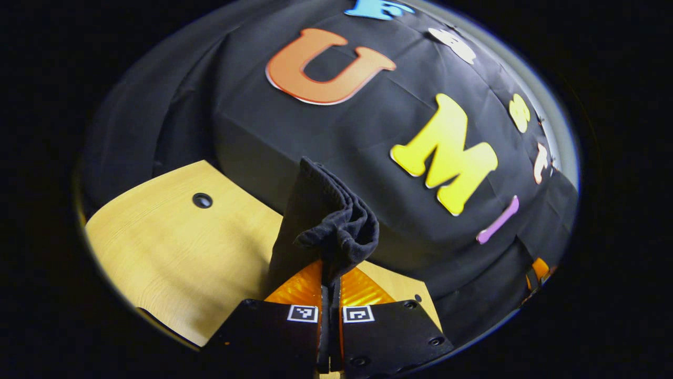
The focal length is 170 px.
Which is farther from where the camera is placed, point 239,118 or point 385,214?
point 385,214

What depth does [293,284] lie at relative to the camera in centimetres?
8.6

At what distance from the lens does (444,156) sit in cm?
37.1

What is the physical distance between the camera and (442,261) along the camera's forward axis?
513 millimetres

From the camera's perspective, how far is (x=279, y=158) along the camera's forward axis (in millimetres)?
388

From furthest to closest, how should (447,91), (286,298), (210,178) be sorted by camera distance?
(210,178)
(447,91)
(286,298)

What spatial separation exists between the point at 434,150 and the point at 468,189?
18.9 centimetres

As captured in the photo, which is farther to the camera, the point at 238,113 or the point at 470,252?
the point at 470,252

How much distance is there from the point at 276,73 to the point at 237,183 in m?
0.37

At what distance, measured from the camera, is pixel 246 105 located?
32.2 cm

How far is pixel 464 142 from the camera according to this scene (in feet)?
1.14

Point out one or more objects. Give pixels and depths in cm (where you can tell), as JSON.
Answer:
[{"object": "black wall cloth", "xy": [294, 137], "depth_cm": 36.4}, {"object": "dark jeans", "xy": [325, 221]}, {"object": "pale wooden table", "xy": [173, 247]}, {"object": "small dark round fitting", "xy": [203, 199], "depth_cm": 34.4}]

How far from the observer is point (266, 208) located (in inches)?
18.76

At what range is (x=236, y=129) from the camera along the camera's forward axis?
1.152 ft

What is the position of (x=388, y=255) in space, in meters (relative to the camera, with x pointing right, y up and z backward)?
(0.180, -0.250, -0.523)

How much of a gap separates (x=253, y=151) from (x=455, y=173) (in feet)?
1.79

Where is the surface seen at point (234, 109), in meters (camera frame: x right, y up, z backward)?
(-0.258, 0.236, -0.324)

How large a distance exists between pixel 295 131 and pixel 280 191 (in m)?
0.18
